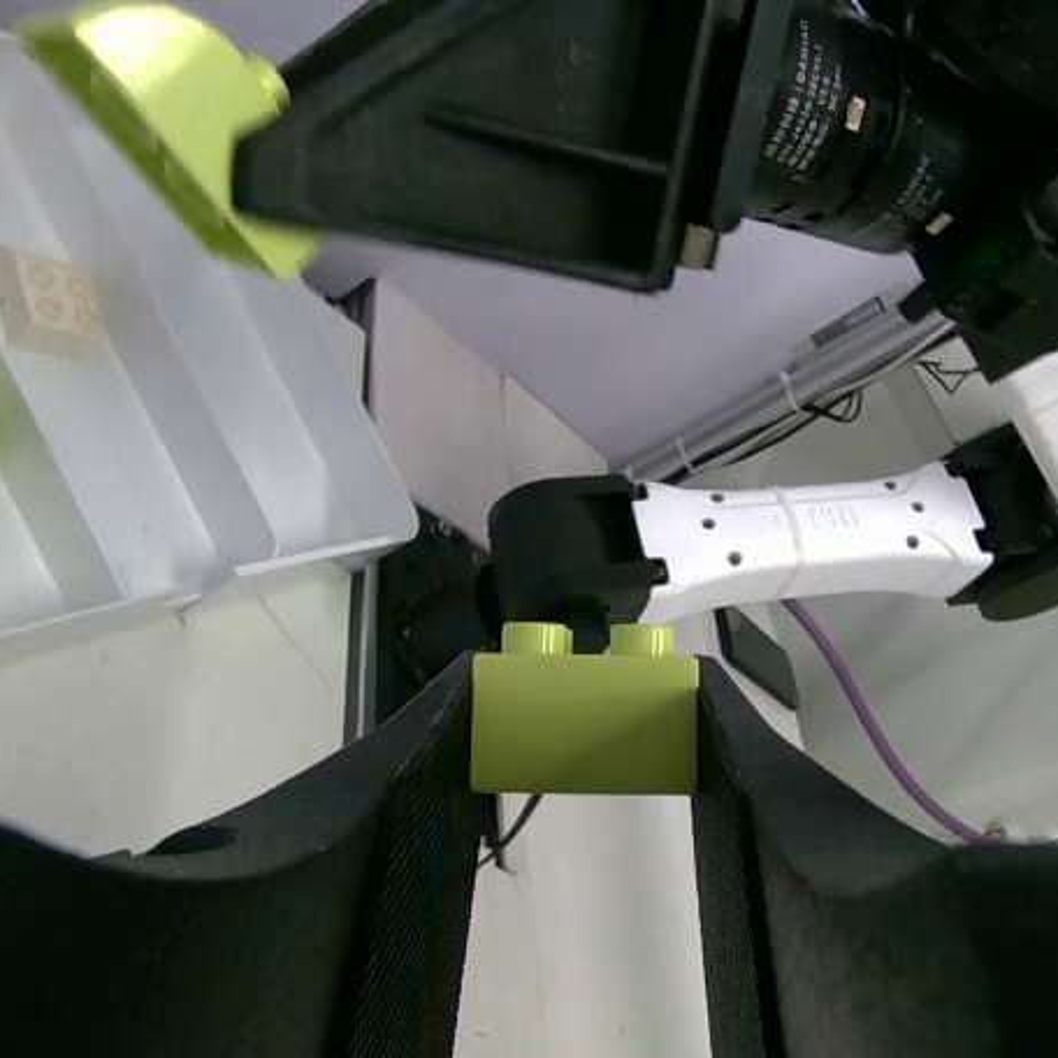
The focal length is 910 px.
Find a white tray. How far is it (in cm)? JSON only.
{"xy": [182, 462], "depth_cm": 41.6}
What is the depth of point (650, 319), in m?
0.712
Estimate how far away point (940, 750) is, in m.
1.851
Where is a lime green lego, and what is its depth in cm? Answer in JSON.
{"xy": [569, 720], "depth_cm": 12.5}
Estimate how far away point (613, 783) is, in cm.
12.5
